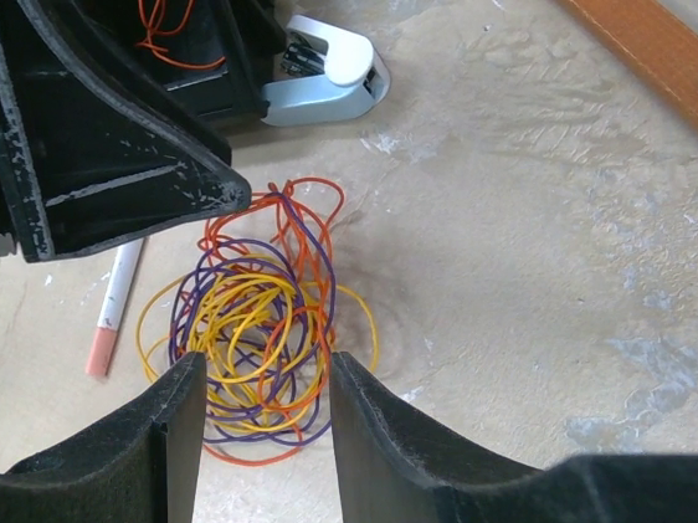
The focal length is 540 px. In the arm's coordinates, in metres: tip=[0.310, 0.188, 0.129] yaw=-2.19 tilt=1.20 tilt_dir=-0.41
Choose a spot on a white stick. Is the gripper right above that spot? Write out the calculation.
White stick: at (124, 266)
Spot straight below the gripper: (391, 395)
Offset right in the picture: about -0.159 m
Offset up in the picture: about 0.085 m
Picture right, in the arm's axes = (cos(yaw), sin(yaw)) = (cos(-2.19), sin(-2.19)) = (-0.580, -0.814)
Picture up, in the arm's axes = (-sin(yaw), cos(yaw)) = (0.814, -0.580)
Move = offset right * picture right + offset up * picture up = -0.159 * (-0.580, -0.814) + 0.085 * (0.814, -0.580) = (0.161, 0.080) m
Goal = tip + move = (0.310, 0.188) + (0.161, 0.080) = (0.471, 0.268) m
Distance to move = sqrt(0.161^2 + 0.080^2) = 0.180 m
Lined up (within 0.02 m)? 0.180 >= 0.02, so no
